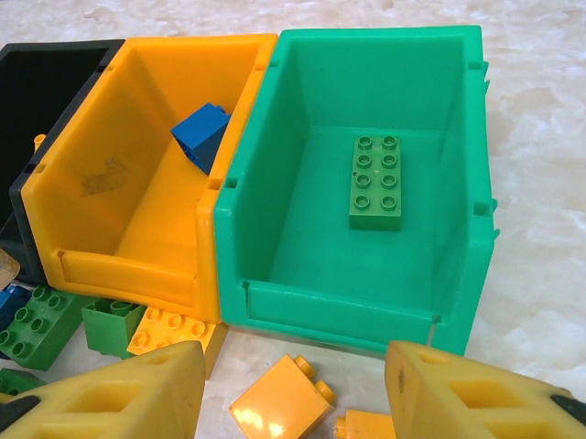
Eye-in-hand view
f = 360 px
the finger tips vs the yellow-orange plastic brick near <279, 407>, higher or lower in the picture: Higher
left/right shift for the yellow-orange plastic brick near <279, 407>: Left: 0.7 cm
